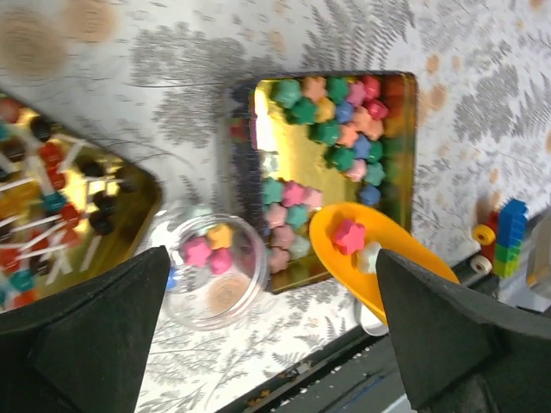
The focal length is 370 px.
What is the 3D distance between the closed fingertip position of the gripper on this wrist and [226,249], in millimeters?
167

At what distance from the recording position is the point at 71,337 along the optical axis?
0.262 feet

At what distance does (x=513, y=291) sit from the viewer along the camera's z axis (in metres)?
0.65

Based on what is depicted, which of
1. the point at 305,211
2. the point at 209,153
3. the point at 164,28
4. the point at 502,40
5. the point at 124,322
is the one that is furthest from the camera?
the point at 502,40

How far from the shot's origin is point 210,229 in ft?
0.99

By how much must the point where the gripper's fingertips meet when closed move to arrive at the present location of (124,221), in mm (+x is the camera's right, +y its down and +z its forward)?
(-108, -9, 119)

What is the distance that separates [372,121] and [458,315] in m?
0.31

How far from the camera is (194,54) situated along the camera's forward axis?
10.90 inches

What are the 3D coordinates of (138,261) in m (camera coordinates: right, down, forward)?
(-0.045, 0.018, 0.122)

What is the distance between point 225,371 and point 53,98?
0.894ft

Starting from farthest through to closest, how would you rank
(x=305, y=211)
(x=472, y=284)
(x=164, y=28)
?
(x=472, y=284)
(x=305, y=211)
(x=164, y=28)

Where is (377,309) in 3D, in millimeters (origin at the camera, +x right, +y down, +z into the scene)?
(62, 62, 223)

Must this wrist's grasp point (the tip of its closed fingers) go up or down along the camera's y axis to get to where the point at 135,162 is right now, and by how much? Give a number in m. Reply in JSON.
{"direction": "up", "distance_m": 0.053}

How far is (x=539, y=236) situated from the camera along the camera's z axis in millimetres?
183

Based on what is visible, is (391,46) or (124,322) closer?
(124,322)

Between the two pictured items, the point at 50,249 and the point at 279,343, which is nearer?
the point at 50,249

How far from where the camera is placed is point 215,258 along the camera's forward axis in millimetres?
305

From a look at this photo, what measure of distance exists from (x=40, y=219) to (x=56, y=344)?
0.617 feet

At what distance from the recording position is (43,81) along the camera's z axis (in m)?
0.23

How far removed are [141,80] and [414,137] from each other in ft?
0.80

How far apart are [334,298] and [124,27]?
0.33 metres

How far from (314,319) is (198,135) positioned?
9.28 inches

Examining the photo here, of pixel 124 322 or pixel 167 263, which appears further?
pixel 167 263

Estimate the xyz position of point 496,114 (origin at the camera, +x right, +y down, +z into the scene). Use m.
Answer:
(0.308, -0.128, 0.513)

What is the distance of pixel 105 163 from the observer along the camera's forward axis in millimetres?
250

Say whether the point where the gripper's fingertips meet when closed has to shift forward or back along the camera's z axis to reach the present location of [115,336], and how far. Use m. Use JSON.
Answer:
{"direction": "back", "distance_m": 0.048}

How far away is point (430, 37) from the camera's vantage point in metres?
0.41
